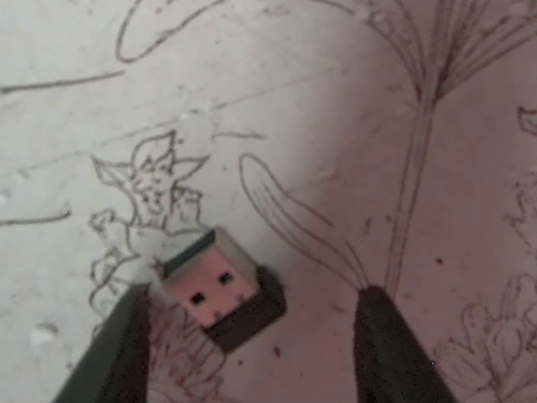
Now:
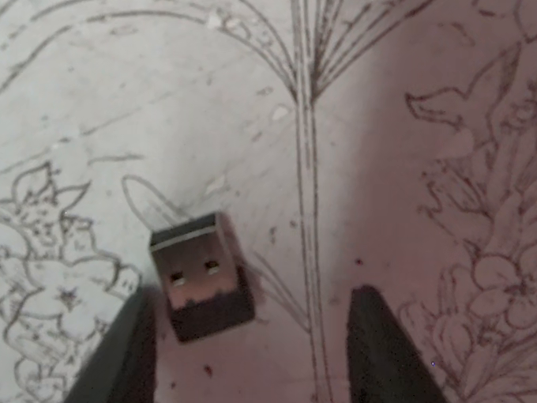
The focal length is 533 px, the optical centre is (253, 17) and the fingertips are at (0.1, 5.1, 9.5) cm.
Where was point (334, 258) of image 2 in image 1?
[417, 255]
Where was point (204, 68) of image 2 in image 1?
[343, 57]
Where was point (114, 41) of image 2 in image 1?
[265, 20]
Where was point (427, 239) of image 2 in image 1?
[504, 246]
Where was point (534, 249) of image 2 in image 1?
out of view
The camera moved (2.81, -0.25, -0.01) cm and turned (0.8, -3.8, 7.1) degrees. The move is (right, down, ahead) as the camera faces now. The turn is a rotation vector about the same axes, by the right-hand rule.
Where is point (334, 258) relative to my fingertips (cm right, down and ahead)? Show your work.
In image 1: (417, 255)
Lens distortion: small
With the camera's turn undone = (417, 255) rotated by (-0.8, 3.8, -7.1) degrees = (487, 245)
Shift in x = 487 - 334 = 153 px
Pixels from centre = 487 - 253 = 234 px
Depth = (focal length * move right - pixels from centre * move ahead) / shift = (533 * 2.81 - 234 * (-0.01)) / 153 = (1497.73 - (-2.34)) / 153 = 1500.07 / 153 = 9.8 cm
Right of the camera ~ 1.5 cm
Down from the camera ~ 4.1 cm
Offset = (right, down, depth) - fingertips = (1.5, 4.1, 9.8) - (0.1, 5.1, 9.5) = (1.4, -1.0, 0.3) cm
Between the fingers? maybe
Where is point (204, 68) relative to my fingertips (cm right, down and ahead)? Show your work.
In image 1: (343, 57)
Lens distortion: small
With the camera's turn undone = (343, 57) rotated by (-0.8, 3.8, -7.1) degrees = (385, 51)
Shift in x = 385 - 204 = 181 px
Pixels from centre = 385 - 253 = 132 px
Depth = (focal length * move right - pixels from centre * move ahead) / shift = (533 * 2.81 - 132 * (-0.01)) / 181 = (1497.73 - (-1.32)) / 181 = 1499.05 / 181 = 8.3 cm
Right of the camera = (x - centre x) * depth / focal length = (204 - 253) * 8.3 / 533 = -0.8 cm
Down from the camera = (y - centre y) * depth / focal length = (68 - 17) * 8.3 / 533 = 0.8 cm
Offset = (right, down, depth) - fingertips = (-0.8, 0.8, 8.3) - (0.1, 5.1, 9.5) = (-0.9, -4.3, -1.2) cm
Between the fingers? no
